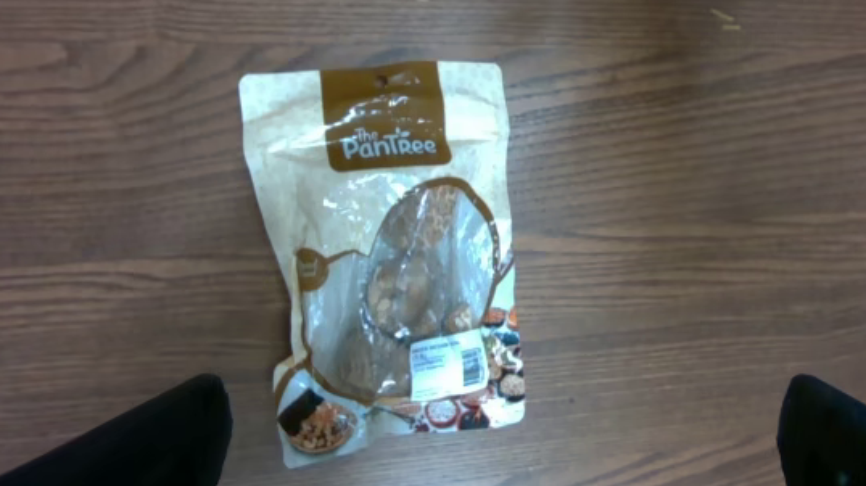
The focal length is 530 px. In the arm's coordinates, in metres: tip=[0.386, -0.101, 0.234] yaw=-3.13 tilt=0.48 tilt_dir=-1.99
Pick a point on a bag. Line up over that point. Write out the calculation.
Bag: at (377, 140)
Spot straight below the gripper: (415, 267)
Offset right in the picture ≈ -0.023 m
Offset up in the picture ≈ 0.072 m
Picture right, in the arm's axes = (cos(yaw), sin(yaw)) = (cos(-3.13), sin(-3.13)) = (-1.000, -0.012)
Picture up, in the arm's axes = (-sin(yaw), cos(yaw)) = (0.012, -1.000)
Move = offset right × picture right + offset up × picture up = -0.023 × (-1.000, -0.012) + 0.072 × (0.012, -1.000) = (0.024, -0.072) m
Target = tip + move = (0.386, -0.101) + (0.024, -0.072) = (0.410, -0.173) m
Distance to move = √(0.024² + (-0.072)²) = 0.076 m
Lined up before the move (within 0.02 m)? 0.076 ≥ 0.02, so no
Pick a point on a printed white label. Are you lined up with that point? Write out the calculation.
Printed white label: at (449, 358)
Spot straight below the gripper: (415, 267)
Offset right in the picture ≈ 0.020 m
Offset up in the picture ≈ -0.054 m
Picture right, in the arm's axes = (cos(yaw), sin(yaw)) = (cos(-3.13), sin(-3.13)) = (-1.000, -0.012)
Picture up, in the arm's axes = (-sin(yaw), cos(yaw)) = (0.012, -1.000)
Move = offset right × picture right + offset up × picture up = 0.020 × (-1.000, -0.012) + (-0.054) × (0.012, -1.000) = (-0.021, 0.054) m
Target = tip + move = (0.386, -0.101) + (-0.021, 0.054) = (0.365, -0.047) m
Distance to move = √((-0.021)² + 0.054²) = 0.058 m
Lined up (within 0.02 m)? 0.058 ≥ 0.02, so no
